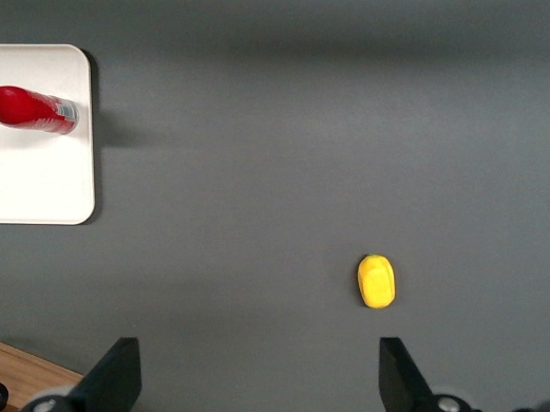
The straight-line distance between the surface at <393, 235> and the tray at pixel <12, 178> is 58.9 cm.
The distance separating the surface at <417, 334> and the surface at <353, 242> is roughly 17.9 cm.
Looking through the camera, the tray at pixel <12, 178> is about 62.5 cm away.
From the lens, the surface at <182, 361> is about 64.8 cm away.
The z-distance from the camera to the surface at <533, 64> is 58.1 cm.
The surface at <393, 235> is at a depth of 61.5 cm.
